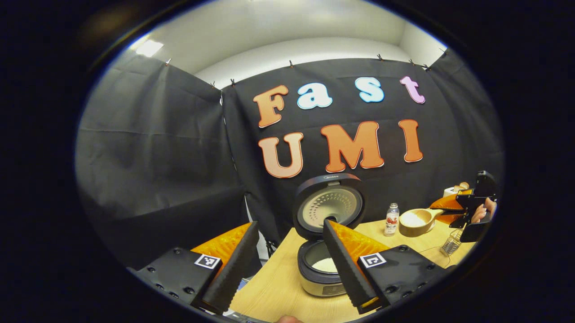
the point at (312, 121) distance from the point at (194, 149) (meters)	0.769
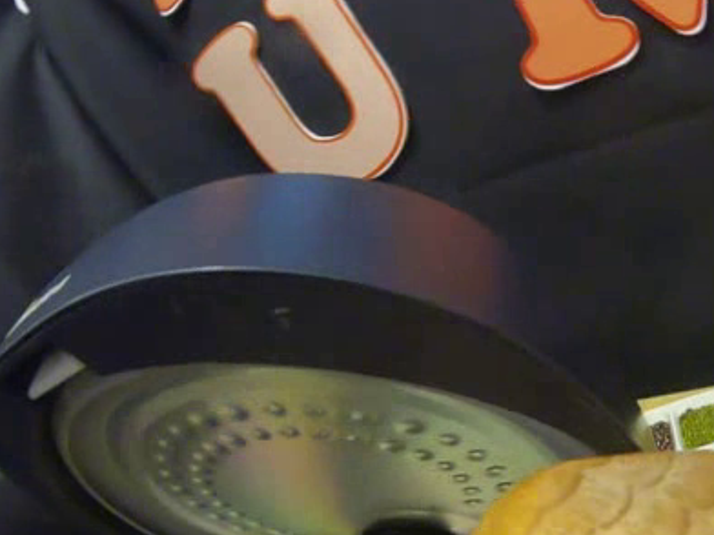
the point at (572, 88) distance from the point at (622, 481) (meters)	0.501
